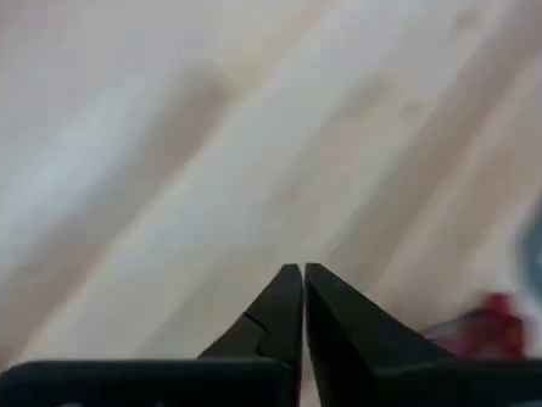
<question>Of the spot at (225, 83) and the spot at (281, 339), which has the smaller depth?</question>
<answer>the spot at (281, 339)</answer>
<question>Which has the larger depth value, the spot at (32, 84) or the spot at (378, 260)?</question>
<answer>the spot at (378, 260)</answer>
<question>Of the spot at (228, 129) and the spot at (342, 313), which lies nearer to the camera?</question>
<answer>the spot at (342, 313)</answer>
